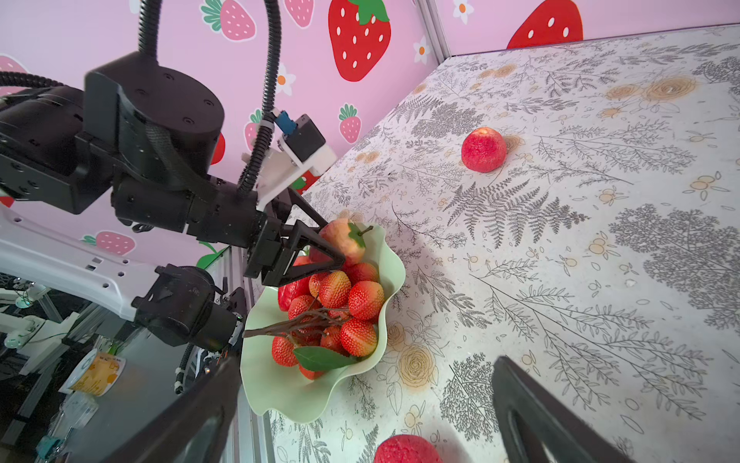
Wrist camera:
Q1. Should someone behind the camera, looking the same way, grab the apple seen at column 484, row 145 with their right or left hand to avoid reaching across their body?
A1. Right

Q2. Which answer, right or left, is the mistaken side of the gripper where the apple sits in the camera view?
A2. Left

